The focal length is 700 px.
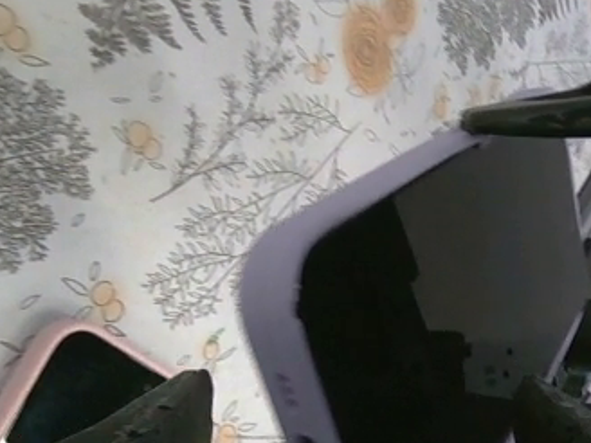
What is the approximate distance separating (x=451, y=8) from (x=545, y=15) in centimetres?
14.2

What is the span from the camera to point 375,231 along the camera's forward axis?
126mm

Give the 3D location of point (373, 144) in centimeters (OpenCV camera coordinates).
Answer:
(4.3, -4.1, 38.6)

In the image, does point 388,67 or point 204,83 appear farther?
point 388,67

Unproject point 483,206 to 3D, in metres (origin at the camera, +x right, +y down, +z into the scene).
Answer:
(0.044, -0.004, 0.163)

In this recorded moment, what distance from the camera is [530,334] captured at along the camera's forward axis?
0.588 feet

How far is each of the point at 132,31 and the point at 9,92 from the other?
2.14 inches

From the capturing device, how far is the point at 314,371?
0.11m

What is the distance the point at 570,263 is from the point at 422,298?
9.7cm

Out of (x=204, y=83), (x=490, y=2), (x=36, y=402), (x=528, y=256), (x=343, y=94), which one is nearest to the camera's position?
(x=528, y=256)

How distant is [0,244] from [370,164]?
0.20 m

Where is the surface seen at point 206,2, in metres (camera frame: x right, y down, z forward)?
(-0.035, -0.088, 0.299)

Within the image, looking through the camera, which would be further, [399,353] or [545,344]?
[545,344]

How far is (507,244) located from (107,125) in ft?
0.52

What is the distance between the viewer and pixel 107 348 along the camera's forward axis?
0.25 m

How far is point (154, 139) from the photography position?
0.28 m

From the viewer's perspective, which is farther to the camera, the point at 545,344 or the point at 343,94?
the point at 343,94

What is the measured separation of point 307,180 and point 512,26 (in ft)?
0.82

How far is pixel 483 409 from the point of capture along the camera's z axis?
0.503ft

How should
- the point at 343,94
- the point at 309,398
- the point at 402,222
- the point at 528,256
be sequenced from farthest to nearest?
the point at 343,94 → the point at 528,256 → the point at 402,222 → the point at 309,398

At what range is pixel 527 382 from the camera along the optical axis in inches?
5.08

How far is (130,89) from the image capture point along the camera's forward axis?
27.3cm

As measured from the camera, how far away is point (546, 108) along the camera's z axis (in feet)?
0.48
